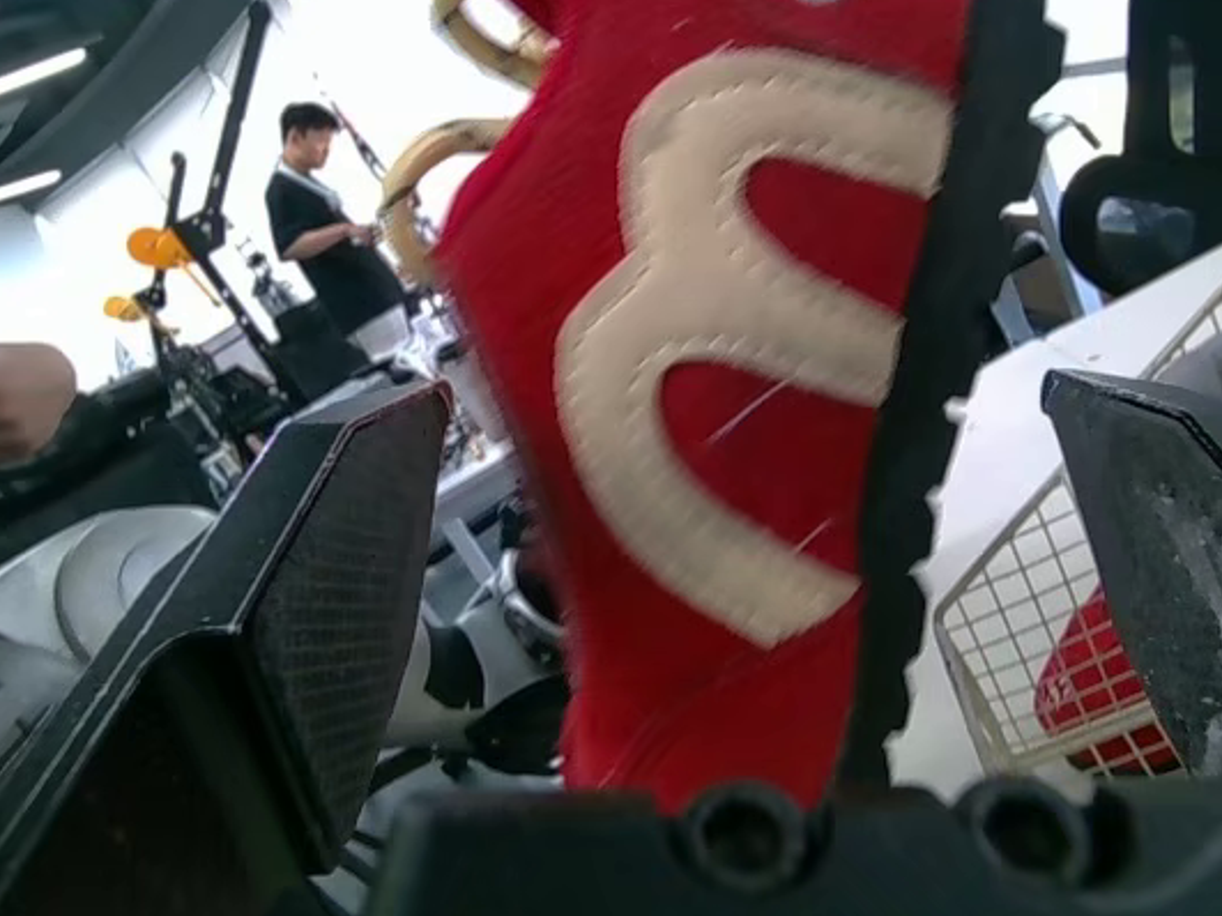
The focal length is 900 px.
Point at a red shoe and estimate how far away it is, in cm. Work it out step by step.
Pixel: (721, 261)
Edges: (459, 300), (979, 321)
Span in the image = √((979 - 459)² + (321 - 300)²) = 520 px
Physical span ≈ 6.4 cm
Distance from the camera = focal length × physical span / span in the image = 900 × 6.4 / 520 = 11.1 cm
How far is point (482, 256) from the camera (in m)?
0.11
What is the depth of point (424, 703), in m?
0.37
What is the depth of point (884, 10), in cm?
10.9
